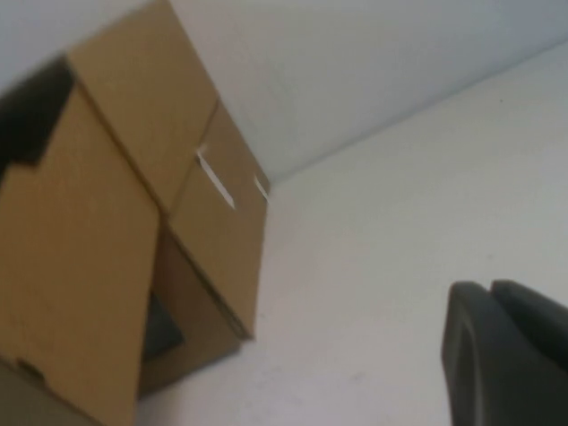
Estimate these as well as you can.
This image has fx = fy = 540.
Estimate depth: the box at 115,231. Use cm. 39.0
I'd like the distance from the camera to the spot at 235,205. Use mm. 636
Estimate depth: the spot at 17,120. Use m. 0.452
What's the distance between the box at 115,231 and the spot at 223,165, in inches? 11.2
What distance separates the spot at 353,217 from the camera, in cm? 61.1
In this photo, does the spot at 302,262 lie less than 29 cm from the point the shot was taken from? no
